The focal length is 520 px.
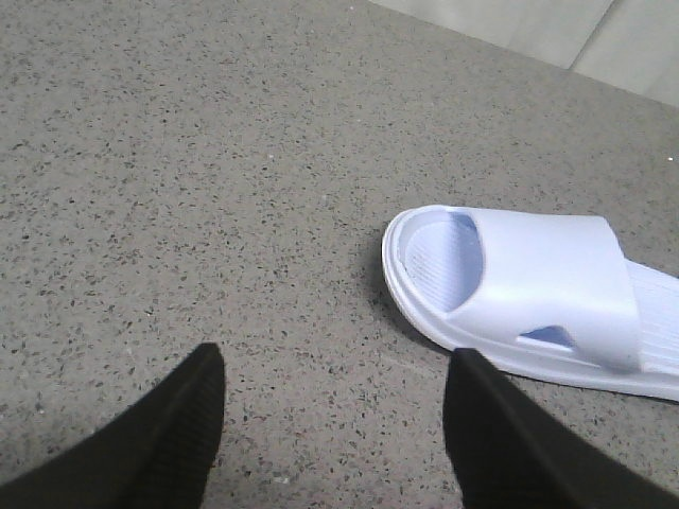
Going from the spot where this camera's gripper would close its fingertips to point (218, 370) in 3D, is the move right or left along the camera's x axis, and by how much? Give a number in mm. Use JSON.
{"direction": "left", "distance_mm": 23}

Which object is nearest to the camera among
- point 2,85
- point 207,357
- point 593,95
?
point 207,357

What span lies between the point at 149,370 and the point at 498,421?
177 mm

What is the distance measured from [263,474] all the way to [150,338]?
0.076 metres

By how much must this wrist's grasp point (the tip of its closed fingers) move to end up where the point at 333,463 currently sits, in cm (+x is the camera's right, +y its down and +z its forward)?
(-0.2, 6.5, 10.8)

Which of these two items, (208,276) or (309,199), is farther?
(309,199)

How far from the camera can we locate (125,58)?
34.4cm

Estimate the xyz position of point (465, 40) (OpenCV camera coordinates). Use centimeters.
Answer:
(12.2, -18.9, 51.4)

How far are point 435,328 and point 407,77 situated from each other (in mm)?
252

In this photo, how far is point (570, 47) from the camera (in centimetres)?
53.1

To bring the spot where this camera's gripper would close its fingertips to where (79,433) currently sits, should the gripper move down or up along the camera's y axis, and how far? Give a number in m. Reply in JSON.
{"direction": "down", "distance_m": 0.043}

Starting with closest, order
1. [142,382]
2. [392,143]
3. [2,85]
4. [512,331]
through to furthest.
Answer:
[142,382], [512,331], [2,85], [392,143]

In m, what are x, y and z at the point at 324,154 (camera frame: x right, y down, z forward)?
(-0.011, -0.053, 0.347)

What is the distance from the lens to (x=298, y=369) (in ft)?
0.806

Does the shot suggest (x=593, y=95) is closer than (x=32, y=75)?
No

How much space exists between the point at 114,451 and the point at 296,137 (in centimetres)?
29.3

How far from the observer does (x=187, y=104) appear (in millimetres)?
335

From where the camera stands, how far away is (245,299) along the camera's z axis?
0.260 metres

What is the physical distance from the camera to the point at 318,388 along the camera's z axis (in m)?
0.243

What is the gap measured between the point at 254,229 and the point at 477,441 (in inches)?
8.32

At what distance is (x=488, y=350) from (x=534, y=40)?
383 mm

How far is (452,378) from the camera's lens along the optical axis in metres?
0.108

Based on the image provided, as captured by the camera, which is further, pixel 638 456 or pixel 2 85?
pixel 2 85

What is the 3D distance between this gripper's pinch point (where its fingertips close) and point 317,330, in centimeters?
14.7

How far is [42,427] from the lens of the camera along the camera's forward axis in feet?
0.653

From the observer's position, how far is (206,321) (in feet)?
0.808

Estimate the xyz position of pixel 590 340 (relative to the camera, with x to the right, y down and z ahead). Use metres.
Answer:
(0.123, 0.053, 0.259)
